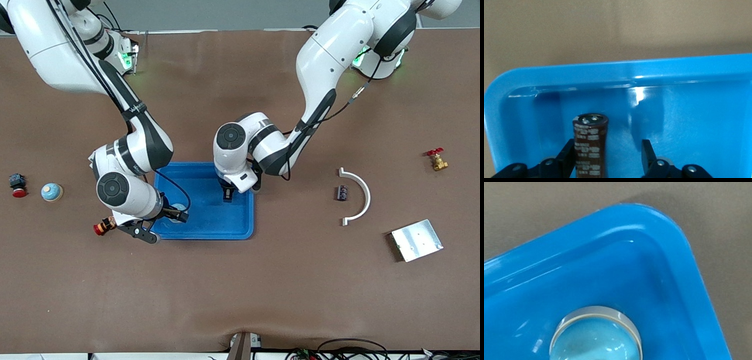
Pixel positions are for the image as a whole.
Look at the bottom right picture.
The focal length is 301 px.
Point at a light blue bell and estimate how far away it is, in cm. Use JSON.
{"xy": [595, 359], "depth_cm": 17.8}
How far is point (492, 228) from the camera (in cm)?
20.2
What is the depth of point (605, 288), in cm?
20.5
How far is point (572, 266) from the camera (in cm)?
20.2
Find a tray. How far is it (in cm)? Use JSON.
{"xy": [666, 233], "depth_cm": 16.5}
